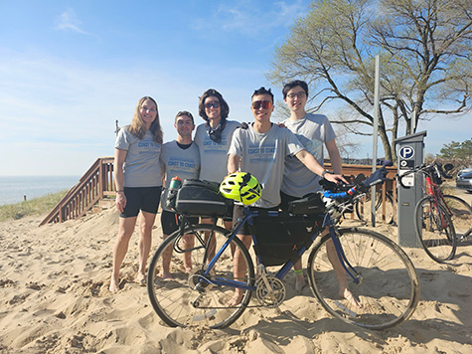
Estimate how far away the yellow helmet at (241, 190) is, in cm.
227.3
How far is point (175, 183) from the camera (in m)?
2.430
